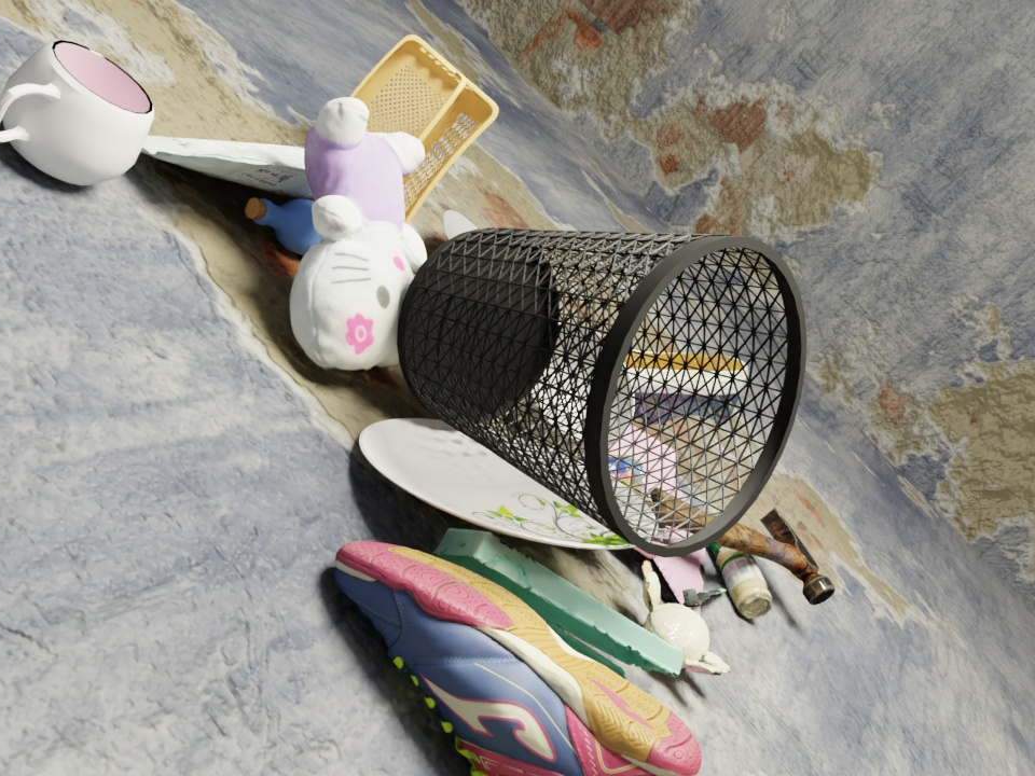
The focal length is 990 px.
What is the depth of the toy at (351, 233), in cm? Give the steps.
Opposite edges: (363, 103), (335, 370)
Physical span ≈ 21.2 cm
Apparent span = √((363 - 335)² + (370 - 103)²) = 268 px
Distance from the camera = focal length · physical span / apparent span = 990 · 21.2 / 268 = 78.3 cm
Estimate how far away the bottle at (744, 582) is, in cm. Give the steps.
Opposite edges: (716, 544), (751, 619)
Physical span ≈ 8.9 cm
Apparent span = √((751 - 716)² + (619 - 544)²) = 83 px
Distance from the camera = focal length · physical span / apparent span = 990 · 8.9 / 83 = 106.2 cm
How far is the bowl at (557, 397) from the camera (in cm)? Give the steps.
Opposite edges: (583, 359), (536, 441)
Physical span ≈ 9.4 cm
Apparent span = √((583 - 536)² + (441 - 359)²) = 95 px
Distance from the camera = focal length · physical span / apparent span = 990 · 9.4 / 95 = 98.0 cm
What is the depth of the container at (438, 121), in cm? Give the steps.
Opposite edges: (497, 106), (405, 216)
Physical span ≈ 15.2 cm
Apparent span = √((497 - 405)² + (216 - 106)²) = 143 px
Distance from the camera = focal length · physical span / apparent span = 990 · 15.2 / 143 = 105.2 cm
